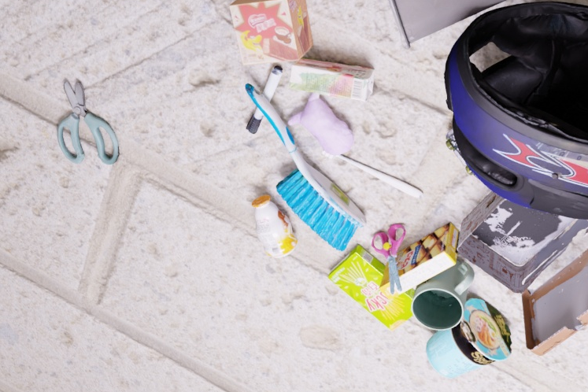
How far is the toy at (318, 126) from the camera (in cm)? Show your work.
Edges: (302, 108), (350, 150)
Real size parallel to the image plane ~ 10.1 cm
Apparent size = sqrt((350 - 302)**2 + (150 - 108)**2) = 64 px
Focal length ~ 720 px
Depth = focal length * real size / apparent size = 720 * 10.1 / 64 = 113.6 cm
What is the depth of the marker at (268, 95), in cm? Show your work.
Edges: (280, 65), (250, 132)
Real size parallel to the image plane ~ 12.1 cm
Apparent size = sqrt((280 - 250)**2 + (132 - 65)**2) = 73 px
Depth = focal length * real size / apparent size = 720 * 12.1 / 73 = 119.3 cm
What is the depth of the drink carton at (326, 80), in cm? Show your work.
Edges: (290, 71), (373, 85)
Real size parallel to the image plane ~ 12.9 cm
Apparent size = sqrt((373 - 290)**2 + (85 - 71)**2) = 84 px
Depth = focal length * real size / apparent size = 720 * 12.9 / 84 = 110.6 cm
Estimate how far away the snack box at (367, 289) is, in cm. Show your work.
Edges: (342, 259), (411, 317)
Real size parallel to the image plane ~ 15.9 cm
Apparent size = sqrt((411 - 342)**2 + (317 - 259)**2) = 90 px
Depth = focal length * real size / apparent size = 720 * 15.9 / 90 = 127.2 cm
